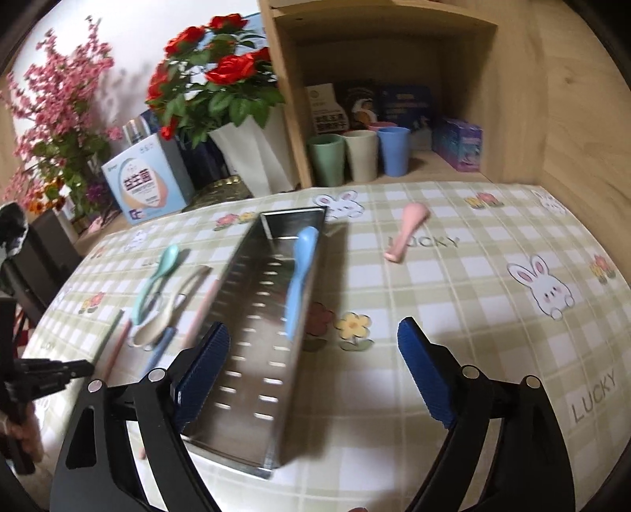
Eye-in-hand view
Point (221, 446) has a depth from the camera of 5.4 in.
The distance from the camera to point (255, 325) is 9.0 in.
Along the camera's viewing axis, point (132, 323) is 10.2 in out.
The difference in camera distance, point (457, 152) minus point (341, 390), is 11.5 in.
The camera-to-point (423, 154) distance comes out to 23.2 in.
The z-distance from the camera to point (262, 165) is 17.5 in.
